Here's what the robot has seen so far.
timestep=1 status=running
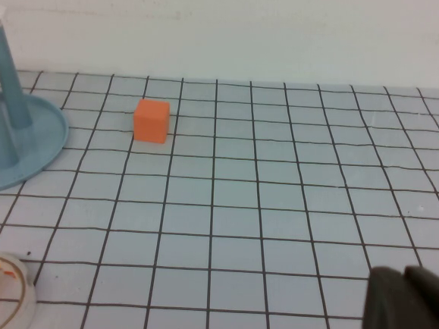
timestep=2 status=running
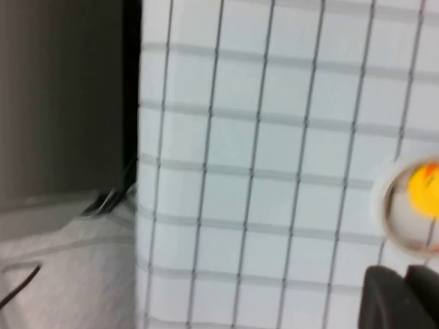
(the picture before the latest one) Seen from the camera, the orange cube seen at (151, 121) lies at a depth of 53 cm.
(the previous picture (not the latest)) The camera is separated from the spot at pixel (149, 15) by 61 cm.
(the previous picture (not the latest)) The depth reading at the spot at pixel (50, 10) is 60 cm.
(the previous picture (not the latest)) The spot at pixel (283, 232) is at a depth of 46 cm.
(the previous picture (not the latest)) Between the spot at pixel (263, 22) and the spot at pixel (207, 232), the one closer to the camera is the spot at pixel (207, 232).
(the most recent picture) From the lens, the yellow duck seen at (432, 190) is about 36 cm away.
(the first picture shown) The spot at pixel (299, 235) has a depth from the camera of 46 cm.
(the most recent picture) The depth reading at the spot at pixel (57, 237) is 112 cm.
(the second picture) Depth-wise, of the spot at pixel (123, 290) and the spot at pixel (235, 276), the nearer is the spot at pixel (235, 276).
